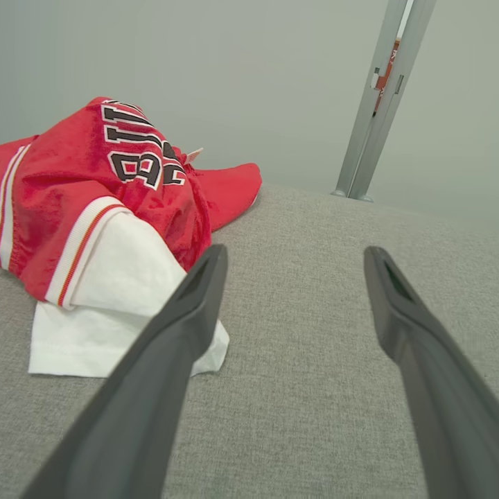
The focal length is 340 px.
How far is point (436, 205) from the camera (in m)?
0.788
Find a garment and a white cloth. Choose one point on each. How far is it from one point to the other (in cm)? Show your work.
Garment: pixel (33, 195), depth ≈ 22.0 cm
White cloth: pixel (86, 335), depth ≈ 20.5 cm
Gap across the image ≈ 9.9 cm
Depth gap = 22.0 - 20.5 = 1.5 cm
Straight-line distance = √(gap across the image² + depth gap²) = √(9.9² + 1.5²) = 10.0 cm
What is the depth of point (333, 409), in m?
0.206
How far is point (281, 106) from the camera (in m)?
0.686
